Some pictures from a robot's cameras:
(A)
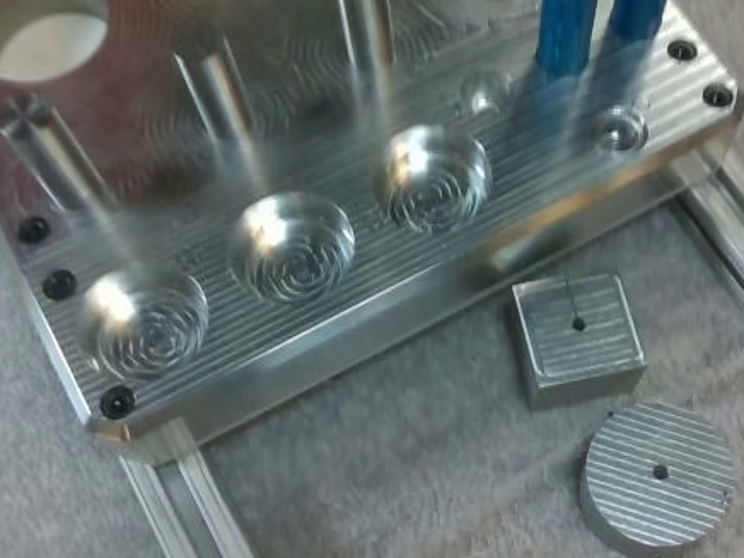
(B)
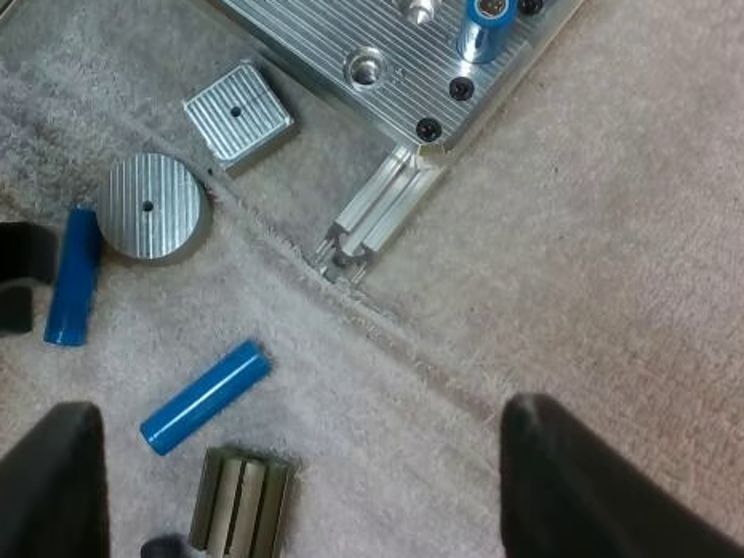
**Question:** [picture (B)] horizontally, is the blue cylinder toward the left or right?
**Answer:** left

